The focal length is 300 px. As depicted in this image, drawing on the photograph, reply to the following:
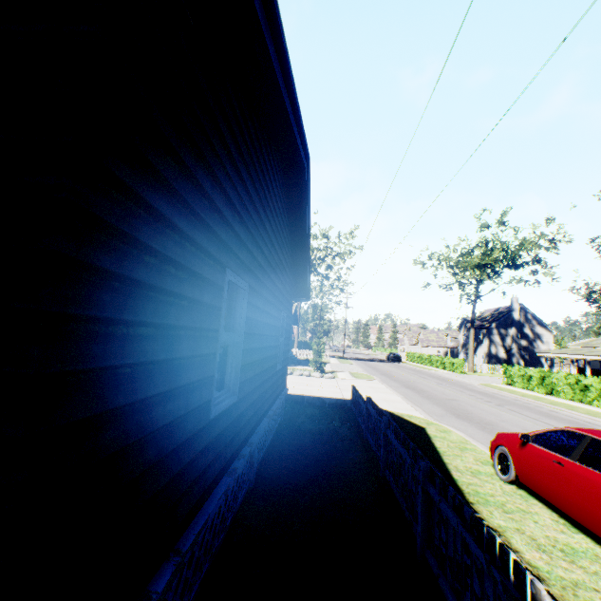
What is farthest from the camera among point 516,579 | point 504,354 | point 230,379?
point 504,354

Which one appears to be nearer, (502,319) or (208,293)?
(208,293)

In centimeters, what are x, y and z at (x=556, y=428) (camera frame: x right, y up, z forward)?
(483, -241, 573)

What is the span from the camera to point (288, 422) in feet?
33.9

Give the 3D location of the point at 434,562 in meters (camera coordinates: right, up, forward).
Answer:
(1.62, -3.18, 3.70)

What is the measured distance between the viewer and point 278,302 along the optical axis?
7.56m

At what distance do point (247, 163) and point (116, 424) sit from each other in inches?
130

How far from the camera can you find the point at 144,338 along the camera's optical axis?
1.87 m

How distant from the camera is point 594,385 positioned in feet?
62.0

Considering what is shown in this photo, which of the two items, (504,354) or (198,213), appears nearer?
(198,213)

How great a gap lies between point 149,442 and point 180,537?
4.15ft

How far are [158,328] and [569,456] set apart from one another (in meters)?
6.86

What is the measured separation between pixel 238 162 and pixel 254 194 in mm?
871

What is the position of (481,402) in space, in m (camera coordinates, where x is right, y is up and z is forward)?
(10.57, -5.92, 17.74)

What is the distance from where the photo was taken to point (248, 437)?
5092mm

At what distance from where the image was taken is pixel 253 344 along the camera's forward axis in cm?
503

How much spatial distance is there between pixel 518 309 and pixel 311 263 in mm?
35490

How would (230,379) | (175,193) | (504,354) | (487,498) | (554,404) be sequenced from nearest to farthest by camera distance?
1. (175,193)
2. (230,379)
3. (487,498)
4. (554,404)
5. (504,354)

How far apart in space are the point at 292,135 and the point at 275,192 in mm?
1735

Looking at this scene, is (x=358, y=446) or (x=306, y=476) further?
(x=358, y=446)

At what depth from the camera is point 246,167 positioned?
3.84 m

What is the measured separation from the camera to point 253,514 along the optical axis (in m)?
4.91

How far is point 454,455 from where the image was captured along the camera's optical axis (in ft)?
26.5
